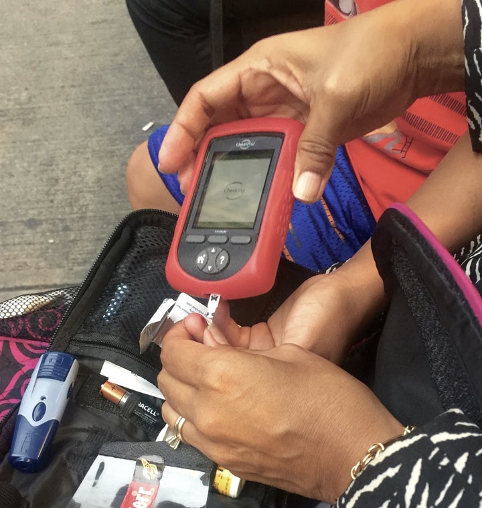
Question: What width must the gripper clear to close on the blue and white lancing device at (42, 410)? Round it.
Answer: 3 centimeters

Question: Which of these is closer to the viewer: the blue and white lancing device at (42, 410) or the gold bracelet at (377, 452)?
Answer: the gold bracelet

